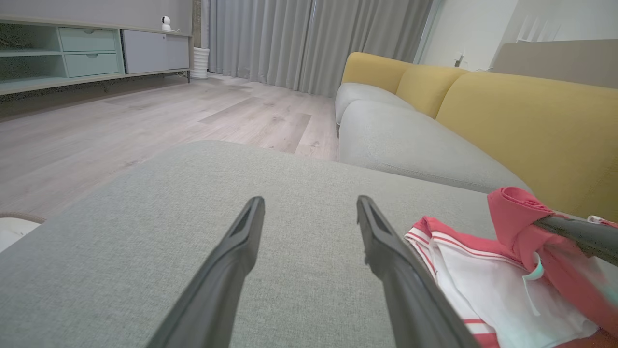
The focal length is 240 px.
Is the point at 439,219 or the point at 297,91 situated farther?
the point at 297,91

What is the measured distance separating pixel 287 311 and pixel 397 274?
16.7cm

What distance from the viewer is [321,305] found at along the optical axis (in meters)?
0.21

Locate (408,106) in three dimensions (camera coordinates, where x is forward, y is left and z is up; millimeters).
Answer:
(1740, -738, 579)

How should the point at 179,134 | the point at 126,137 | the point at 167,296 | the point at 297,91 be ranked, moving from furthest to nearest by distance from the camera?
the point at 297,91 → the point at 179,134 → the point at 126,137 → the point at 167,296

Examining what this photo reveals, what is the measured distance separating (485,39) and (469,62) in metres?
0.19

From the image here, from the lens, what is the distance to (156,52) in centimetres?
203.7

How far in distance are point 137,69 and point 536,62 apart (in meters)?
2.73

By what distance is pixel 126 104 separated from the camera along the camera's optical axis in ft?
5.53

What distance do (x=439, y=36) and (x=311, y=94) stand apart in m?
1.73

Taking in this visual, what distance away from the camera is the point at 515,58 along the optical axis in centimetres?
136.5

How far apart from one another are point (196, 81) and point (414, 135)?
2838 mm

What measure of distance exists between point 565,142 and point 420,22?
10.496ft

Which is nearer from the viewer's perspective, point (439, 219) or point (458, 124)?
point (439, 219)

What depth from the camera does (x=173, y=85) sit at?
2434 millimetres

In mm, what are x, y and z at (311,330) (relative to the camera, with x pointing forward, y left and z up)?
(196, -2, -123)

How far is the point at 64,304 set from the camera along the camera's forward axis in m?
0.18

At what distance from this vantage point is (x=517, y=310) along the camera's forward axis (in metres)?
0.21

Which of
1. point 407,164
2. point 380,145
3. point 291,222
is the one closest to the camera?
point 291,222

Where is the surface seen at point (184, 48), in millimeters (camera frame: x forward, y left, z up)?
(2403, 1291, 1413)

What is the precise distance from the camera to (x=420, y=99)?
1.85 metres

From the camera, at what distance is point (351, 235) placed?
29.2 centimetres
